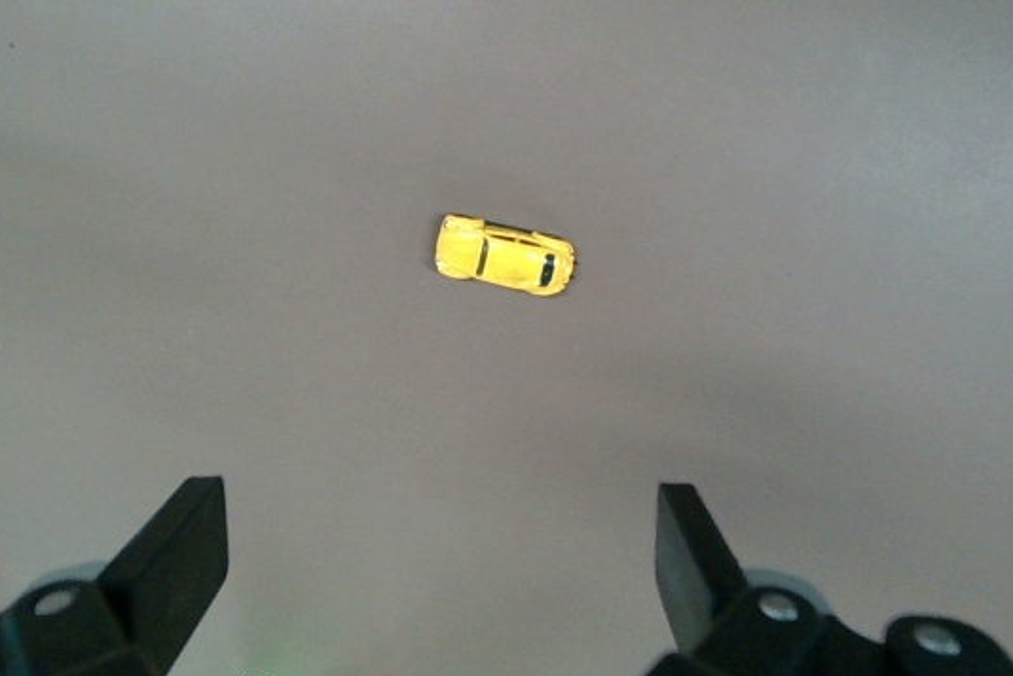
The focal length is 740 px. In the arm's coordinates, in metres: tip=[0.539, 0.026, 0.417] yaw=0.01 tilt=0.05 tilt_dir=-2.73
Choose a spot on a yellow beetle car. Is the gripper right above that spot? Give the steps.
Yellow beetle car: pixel (526, 261)
Spot straight below the gripper: (498, 240)
Error right in the picture: about 0.020 m
Error up in the picture: about -0.015 m
Picture right, in the arm's axes = (cos(yaw), sin(yaw)) = (cos(0.01), sin(0.01)) = (1.000, 0.010)
Picture up, in the arm's axes = (-sin(yaw), cos(yaw)) = (-0.010, 1.000)
Move = error right * picture right + error up * picture up = 0.020 * (1.000, 0.010) + (-0.015) * (-0.010, 1.000) = (0.020, -0.015) m
Target = tip + move = (0.539, 0.026) + (0.020, -0.015) = (0.559, 0.011) m
Length of the move = sqrt(0.020^2 + (-0.015)^2) = 0.025 m
Lined up (within 0.02 m)? 0.025 >= 0.02, so no
